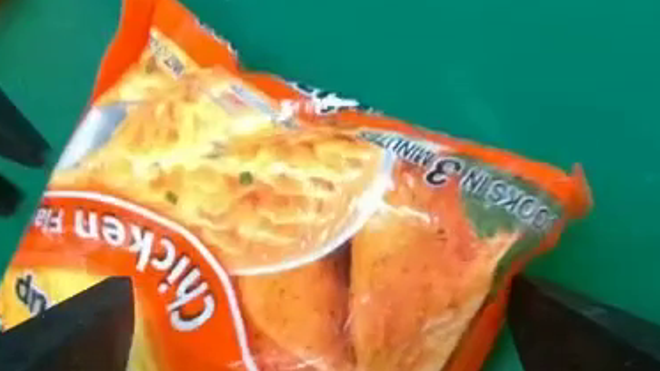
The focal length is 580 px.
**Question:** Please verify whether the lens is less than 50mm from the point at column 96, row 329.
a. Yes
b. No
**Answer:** b. No

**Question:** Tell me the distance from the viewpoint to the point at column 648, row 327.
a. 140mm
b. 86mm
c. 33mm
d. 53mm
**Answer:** b. 86mm

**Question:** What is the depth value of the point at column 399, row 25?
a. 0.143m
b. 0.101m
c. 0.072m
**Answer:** a. 0.143m

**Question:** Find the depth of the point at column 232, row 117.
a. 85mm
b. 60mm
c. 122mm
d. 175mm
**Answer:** c. 122mm

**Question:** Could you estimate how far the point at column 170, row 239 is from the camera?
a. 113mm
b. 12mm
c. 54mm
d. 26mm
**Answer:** a. 113mm

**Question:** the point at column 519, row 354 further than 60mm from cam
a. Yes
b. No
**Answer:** a. Yes

